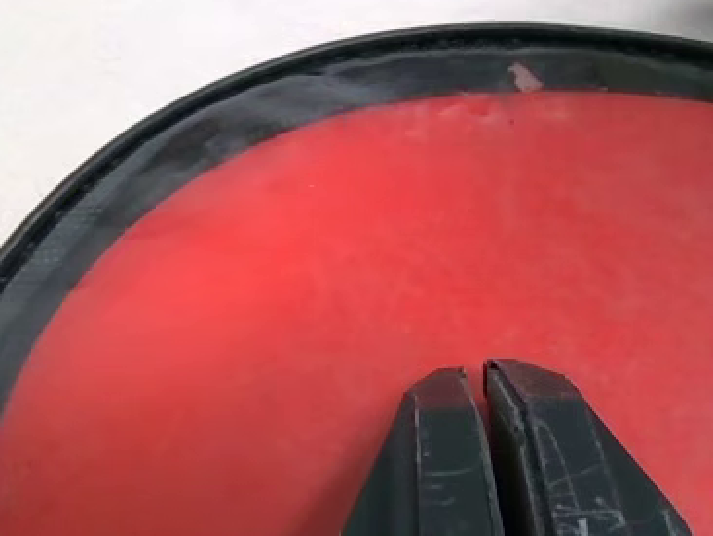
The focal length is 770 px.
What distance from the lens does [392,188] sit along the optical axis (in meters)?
0.135

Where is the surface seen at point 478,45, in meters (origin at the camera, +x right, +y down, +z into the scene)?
(0.026, -0.046, 0.162)

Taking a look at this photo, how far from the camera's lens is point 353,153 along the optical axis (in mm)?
140

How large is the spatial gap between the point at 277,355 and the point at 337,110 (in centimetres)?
5.4

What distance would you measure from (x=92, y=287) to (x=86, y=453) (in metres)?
0.029

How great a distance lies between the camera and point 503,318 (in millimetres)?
118

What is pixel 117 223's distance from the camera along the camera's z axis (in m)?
0.134

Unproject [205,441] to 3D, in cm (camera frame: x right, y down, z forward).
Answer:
(-2.1, 2.5, 11.0)

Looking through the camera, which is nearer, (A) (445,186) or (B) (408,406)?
(B) (408,406)

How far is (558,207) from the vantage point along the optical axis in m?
0.131

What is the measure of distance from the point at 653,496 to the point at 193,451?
65 mm

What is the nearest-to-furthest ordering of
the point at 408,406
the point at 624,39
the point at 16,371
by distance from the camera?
the point at 408,406 < the point at 16,371 < the point at 624,39

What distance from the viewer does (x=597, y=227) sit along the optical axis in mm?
128

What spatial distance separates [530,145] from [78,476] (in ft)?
0.307

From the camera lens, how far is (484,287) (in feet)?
0.401

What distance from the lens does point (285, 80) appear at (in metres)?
0.154

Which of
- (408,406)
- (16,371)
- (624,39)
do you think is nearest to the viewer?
(408,406)

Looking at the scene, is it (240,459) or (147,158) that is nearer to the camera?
(240,459)

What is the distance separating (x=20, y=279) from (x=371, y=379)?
59 millimetres

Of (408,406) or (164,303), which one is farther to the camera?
(164,303)

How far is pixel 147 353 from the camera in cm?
11.9

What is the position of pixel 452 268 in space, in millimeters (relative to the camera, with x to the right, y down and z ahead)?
(16, 0, 125)

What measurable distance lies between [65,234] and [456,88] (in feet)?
0.252
